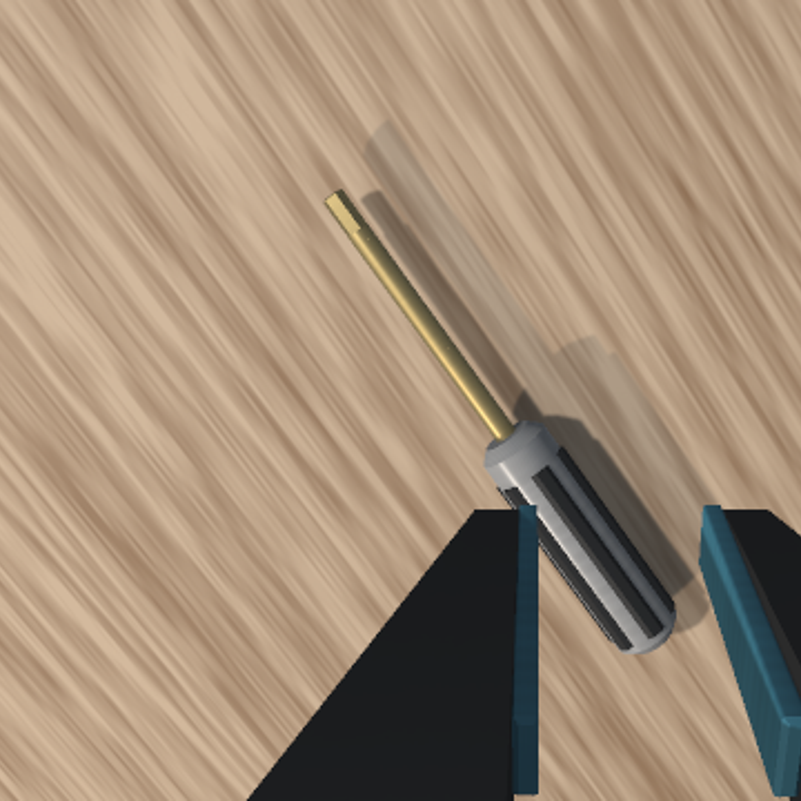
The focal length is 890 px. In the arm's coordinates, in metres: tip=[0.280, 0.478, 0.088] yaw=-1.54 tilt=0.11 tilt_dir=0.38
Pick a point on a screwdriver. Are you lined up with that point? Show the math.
Screwdriver: pixel (537, 477)
Spot straight below the gripper: (594, 343)
Error right in the image ≈ -0.014 m
Error up in the image ≈ -0.029 m
Image right, in the arm's axes = (cos(yaw), sin(yaw)) = (cos(-1.54), sin(-1.54)) = (0.031, -1.000)
Image up, in the arm's axes = (-sin(yaw), cos(yaw)) = (1.000, 0.031)
Move = error right × image right + error up × image up = -0.014 × (0.031, -1.000) + (-0.029) × (1.000, 0.031) = (-0.029, 0.013) m
Goal = tip + move = (0.280, 0.478) + (-0.029, 0.013) = (0.251, 0.491) m
Length of the move = √((-0.029)² + 0.013²) = 0.032 m
Lined up (within 0.02 m)? 0.032 ≥ 0.02, so no
